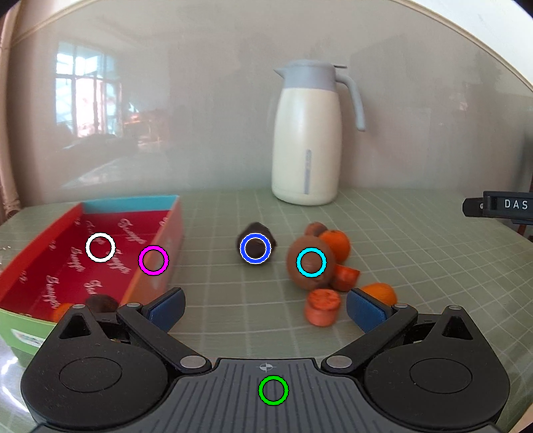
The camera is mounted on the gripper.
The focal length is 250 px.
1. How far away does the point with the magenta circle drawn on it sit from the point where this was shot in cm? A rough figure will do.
It's roughly 20 cm from the lens.
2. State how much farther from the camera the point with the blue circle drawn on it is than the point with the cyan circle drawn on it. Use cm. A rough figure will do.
I'd say 6 cm.
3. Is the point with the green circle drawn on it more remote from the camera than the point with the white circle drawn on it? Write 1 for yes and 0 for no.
0
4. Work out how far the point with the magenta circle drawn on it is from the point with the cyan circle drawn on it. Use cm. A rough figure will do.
14 cm
